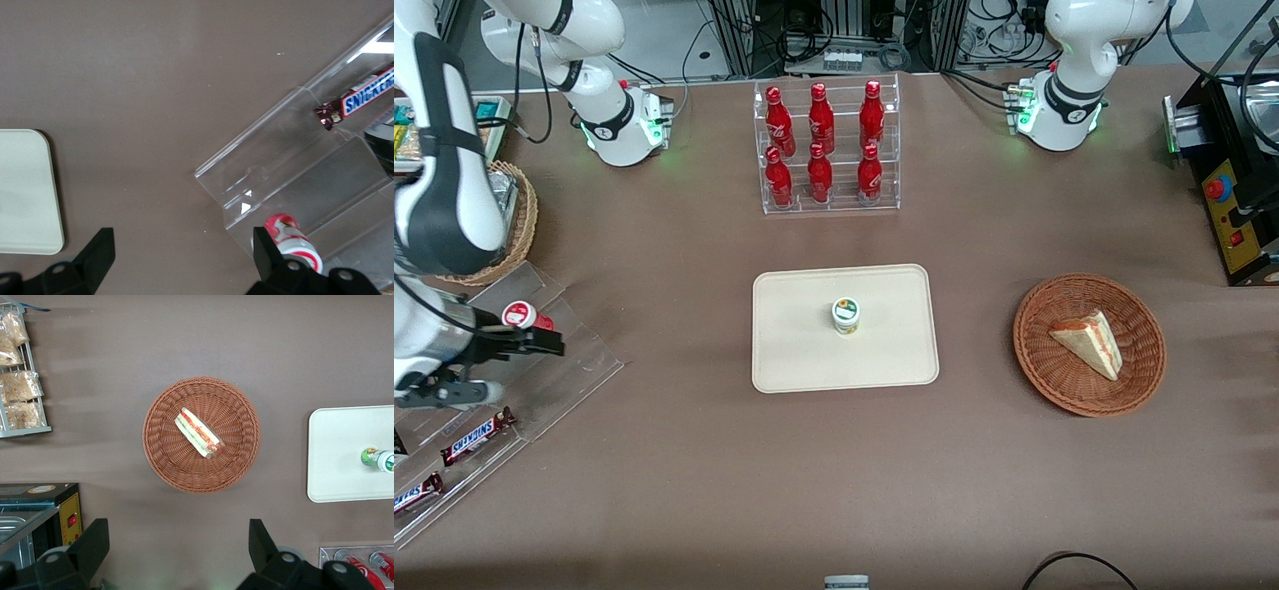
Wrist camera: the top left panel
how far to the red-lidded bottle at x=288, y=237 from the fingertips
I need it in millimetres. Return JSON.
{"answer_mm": 193}

